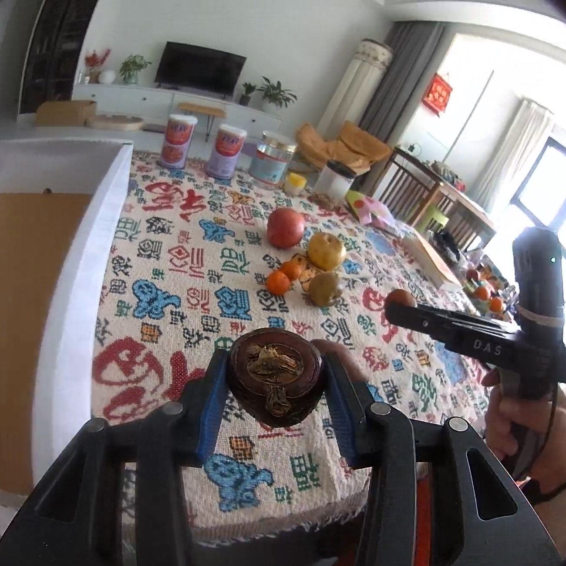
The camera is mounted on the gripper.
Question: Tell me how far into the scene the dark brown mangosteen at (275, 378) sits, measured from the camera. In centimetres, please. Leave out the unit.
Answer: 10

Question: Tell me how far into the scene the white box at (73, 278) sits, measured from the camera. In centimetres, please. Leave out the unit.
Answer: 16

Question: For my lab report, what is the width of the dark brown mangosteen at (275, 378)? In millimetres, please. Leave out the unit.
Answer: 43

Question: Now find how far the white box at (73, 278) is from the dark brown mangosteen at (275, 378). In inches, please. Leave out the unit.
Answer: 6

